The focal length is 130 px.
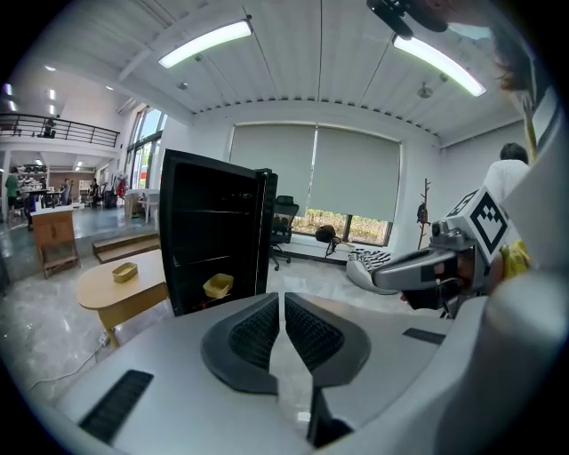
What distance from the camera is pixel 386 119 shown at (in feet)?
5.791

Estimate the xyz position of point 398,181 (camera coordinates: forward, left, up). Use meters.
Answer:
(2.072, -2.215, 0.888)

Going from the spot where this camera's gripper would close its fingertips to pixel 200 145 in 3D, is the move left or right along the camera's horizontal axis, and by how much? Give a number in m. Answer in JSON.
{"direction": "left", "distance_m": 1.730}

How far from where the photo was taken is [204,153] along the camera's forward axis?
2.258 metres

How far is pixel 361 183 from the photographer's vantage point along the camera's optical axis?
2165 mm

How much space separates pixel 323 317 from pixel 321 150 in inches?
102.30

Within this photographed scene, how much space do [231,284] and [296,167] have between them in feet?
7.127

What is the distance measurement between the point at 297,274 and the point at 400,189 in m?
2.506

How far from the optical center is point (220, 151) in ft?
7.355

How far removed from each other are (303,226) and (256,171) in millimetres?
2100

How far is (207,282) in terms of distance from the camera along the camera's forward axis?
57.3cm

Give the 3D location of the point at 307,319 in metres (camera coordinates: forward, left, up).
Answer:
(0.081, -0.015, -0.064)

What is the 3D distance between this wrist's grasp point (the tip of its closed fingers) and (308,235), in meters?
2.446

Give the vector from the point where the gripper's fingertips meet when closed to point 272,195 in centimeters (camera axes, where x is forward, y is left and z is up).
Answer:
(37.4, 5.3, 17.2)

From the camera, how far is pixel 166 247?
0.289 m

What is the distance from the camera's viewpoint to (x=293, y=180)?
7.497ft

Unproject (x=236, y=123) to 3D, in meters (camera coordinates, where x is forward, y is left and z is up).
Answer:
(2.122, 0.917, 2.010)

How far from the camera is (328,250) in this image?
222.5 centimetres

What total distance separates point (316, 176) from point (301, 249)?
1330 mm

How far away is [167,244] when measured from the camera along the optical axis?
0.290 m

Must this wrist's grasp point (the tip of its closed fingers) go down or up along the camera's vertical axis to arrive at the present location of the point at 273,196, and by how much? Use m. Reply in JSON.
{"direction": "up", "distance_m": 0.166}

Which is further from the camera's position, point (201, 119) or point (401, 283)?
point (201, 119)

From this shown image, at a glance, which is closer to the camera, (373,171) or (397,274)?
(397,274)

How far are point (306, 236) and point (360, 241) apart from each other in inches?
43.22
